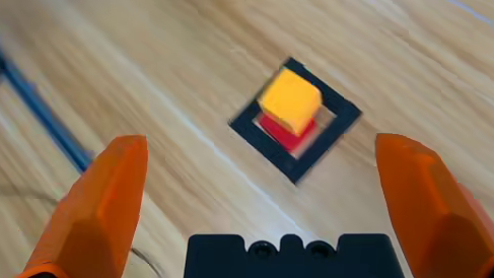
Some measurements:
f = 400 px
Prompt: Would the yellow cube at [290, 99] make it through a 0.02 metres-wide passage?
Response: no

